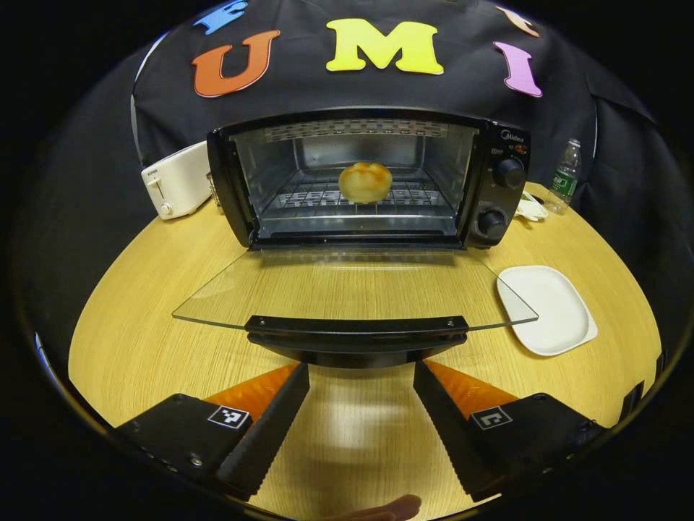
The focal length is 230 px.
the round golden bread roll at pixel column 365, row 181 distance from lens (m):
0.247
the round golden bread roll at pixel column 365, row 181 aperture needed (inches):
2.5
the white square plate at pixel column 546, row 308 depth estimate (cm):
19.5
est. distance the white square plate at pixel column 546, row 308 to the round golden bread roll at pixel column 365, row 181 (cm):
26.3
